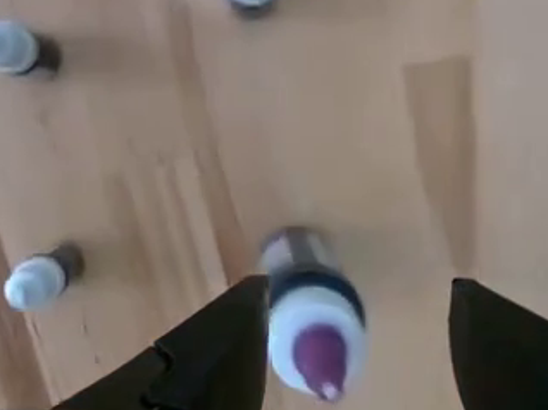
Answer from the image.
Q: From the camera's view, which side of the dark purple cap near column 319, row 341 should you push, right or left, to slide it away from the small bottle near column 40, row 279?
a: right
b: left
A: b
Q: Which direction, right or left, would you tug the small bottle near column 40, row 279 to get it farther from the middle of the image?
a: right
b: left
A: b
